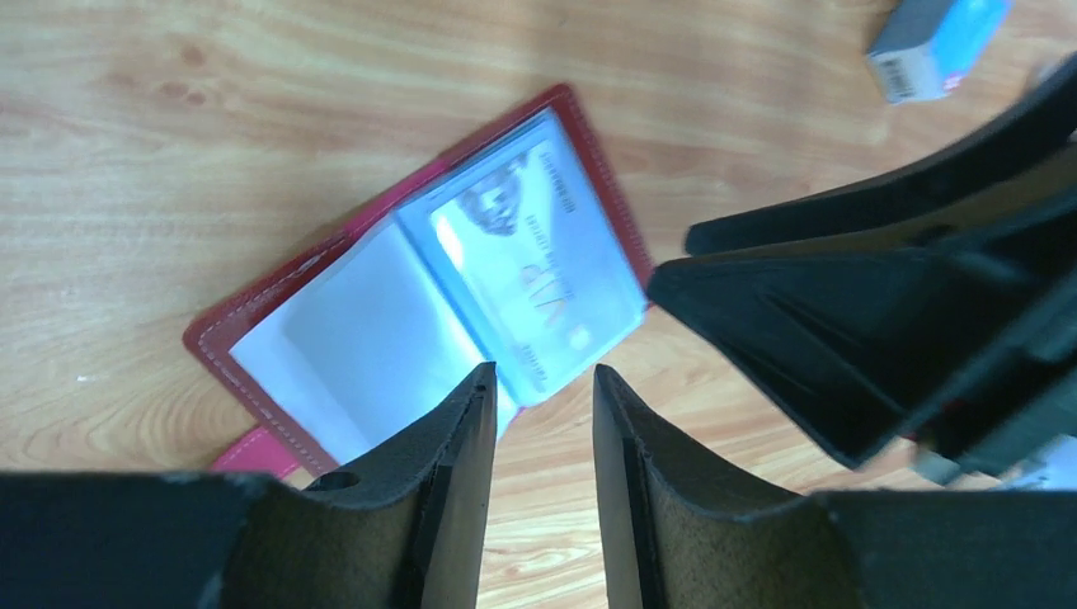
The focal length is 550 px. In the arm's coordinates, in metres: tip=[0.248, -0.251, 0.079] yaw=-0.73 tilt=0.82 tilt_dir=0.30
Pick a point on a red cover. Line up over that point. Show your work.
Red cover: at (226, 322)
Going straight down, the gripper lands at: (459, 324)
Offset right in the image ≈ -0.075 m
Offset up in the image ≈ 0.007 m
Image right, in the arm's axes = (cos(yaw), sin(yaw)) = (cos(-0.73), sin(-0.73)) = (0.745, -0.667)
Image up, in the arm's axes = (-sin(yaw), cos(yaw)) = (0.667, 0.745)
Move = offset right × image right + offset up × image up = -0.075 × (0.745, -0.667) + 0.007 × (0.667, 0.745) = (-0.051, 0.055) m
Goal = tip + move = (0.248, -0.251) + (-0.051, 0.055) = (0.197, -0.196) m
Distance to move = √((-0.051)² + 0.055²) = 0.075 m
Lined up before moving (within 0.02 m)? 0.075 ≥ 0.02, so no
